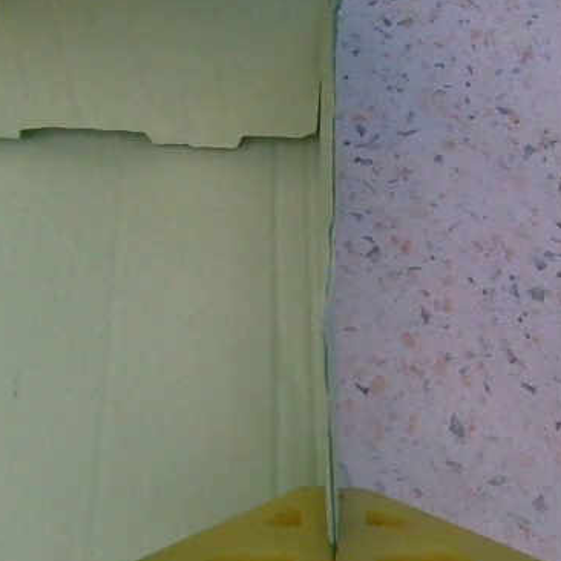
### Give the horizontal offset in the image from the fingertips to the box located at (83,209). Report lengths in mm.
Left: 52 mm

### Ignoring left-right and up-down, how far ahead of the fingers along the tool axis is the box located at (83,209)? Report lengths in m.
0.051 m

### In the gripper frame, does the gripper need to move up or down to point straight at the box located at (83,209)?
Up

